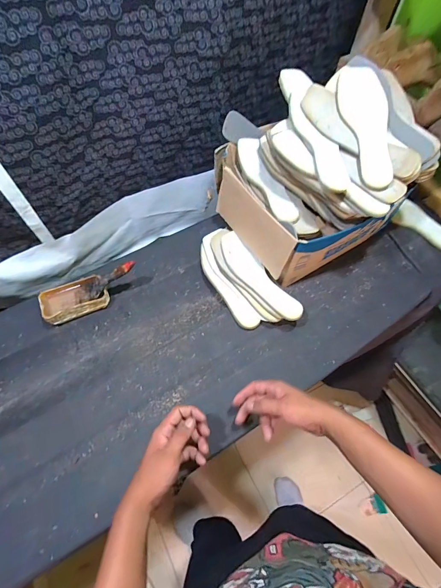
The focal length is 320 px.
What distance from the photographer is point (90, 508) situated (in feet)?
1.726

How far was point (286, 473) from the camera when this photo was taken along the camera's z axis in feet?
4.459

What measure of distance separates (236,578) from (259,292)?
1.496 ft

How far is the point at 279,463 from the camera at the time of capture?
137.8 cm

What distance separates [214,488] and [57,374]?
95.6cm

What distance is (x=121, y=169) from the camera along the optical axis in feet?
2.669

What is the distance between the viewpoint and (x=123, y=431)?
58.1cm

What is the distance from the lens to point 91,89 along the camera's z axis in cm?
63.1

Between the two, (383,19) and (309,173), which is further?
(383,19)

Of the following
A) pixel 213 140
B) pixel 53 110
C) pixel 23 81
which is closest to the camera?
pixel 23 81

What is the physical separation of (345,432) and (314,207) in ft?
1.416

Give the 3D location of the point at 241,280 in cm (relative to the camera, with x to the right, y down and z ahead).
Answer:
(4.5, -3.0, 69.0)

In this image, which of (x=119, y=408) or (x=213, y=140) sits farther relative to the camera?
(x=213, y=140)

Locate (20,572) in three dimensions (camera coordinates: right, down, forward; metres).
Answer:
(-0.305, 0.425, 0.488)

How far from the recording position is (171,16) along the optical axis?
60.2cm

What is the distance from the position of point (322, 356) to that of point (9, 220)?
0.745 metres

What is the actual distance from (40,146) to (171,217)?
0.480 meters

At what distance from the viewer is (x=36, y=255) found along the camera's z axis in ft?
2.645

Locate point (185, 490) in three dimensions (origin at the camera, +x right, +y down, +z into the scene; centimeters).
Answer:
(-14.4, 80.0, 130.1)

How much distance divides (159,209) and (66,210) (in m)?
0.298

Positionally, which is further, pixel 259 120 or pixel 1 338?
pixel 259 120

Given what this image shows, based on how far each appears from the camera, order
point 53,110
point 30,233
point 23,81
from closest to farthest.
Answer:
point 23,81
point 53,110
point 30,233

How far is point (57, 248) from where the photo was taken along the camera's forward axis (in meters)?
0.840
